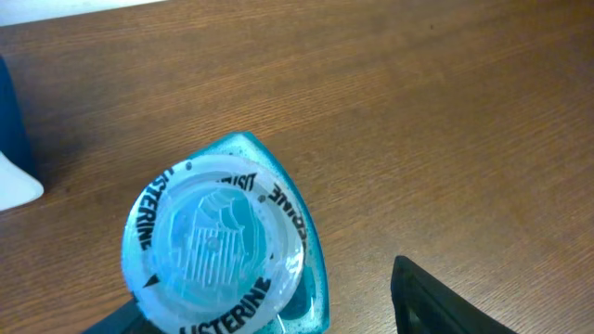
How far is the surface at [381, 80] from me, looking through this camera, in cm? Just the number.
28.7
Estimate how far from the lens the surface at [161, 143] is. In cm, please. Just the number.
22.6
which is nearer, the surface at [305, 26] or the surface at [526, 32]
surface at [305, 26]
The surface at [277, 301] and the surface at [470, 188]: how much farther off is the second one, in cm? Just the number.
20.7
In this picture, how far from the camera is the surface at [199, 56], in cm? Just the number.
25.4
Based on this photo, what's the distance between the surface at [277, 301] and the surface at [199, 56], in cm? Just the number.
23.9
Let me check the distance from the surface at [161, 143] to the surface at [526, 32]. In cm, please. Just the number.
42.1
